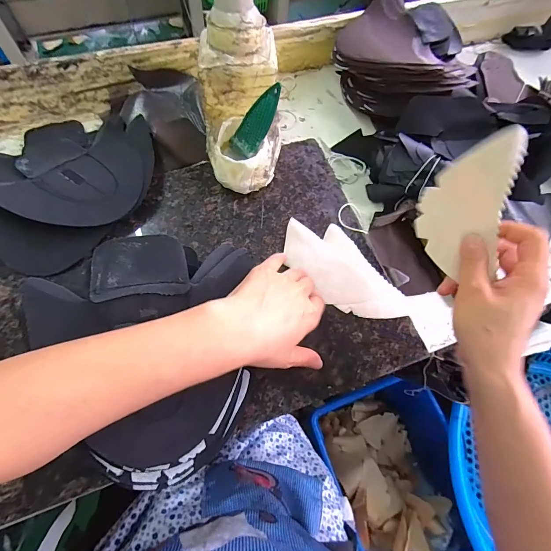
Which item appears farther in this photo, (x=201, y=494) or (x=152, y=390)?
(x=201, y=494)

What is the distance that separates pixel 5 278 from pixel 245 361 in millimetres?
346

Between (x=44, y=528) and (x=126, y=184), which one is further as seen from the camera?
(x=44, y=528)

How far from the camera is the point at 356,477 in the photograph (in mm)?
750

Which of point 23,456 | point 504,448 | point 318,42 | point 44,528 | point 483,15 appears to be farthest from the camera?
point 44,528

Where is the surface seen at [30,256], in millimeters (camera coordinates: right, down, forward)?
(-325, -25, 431)

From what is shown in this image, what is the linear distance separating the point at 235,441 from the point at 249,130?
0.44 m

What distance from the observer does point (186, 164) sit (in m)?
0.48

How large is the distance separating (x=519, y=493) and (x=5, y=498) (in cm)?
45.1

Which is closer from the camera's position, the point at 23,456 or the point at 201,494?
the point at 23,456

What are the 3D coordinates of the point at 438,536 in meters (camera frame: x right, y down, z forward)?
(0.356, 0.569, 0.710)

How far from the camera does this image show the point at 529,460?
0.25 m

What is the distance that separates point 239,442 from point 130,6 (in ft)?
6.30

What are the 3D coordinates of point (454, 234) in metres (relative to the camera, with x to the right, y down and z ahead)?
(0.176, -0.040, 0.320)

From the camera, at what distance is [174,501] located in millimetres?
391

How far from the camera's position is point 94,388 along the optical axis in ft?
0.68

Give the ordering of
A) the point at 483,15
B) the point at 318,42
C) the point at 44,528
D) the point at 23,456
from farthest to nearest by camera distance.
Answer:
the point at 44,528 > the point at 483,15 > the point at 318,42 > the point at 23,456

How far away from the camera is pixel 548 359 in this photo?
73.0 centimetres

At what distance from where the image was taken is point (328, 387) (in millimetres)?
364

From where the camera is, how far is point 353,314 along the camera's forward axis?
40.1 centimetres

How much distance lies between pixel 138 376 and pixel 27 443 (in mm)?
66

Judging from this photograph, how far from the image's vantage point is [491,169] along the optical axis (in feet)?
0.96

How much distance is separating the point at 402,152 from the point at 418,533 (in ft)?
2.50
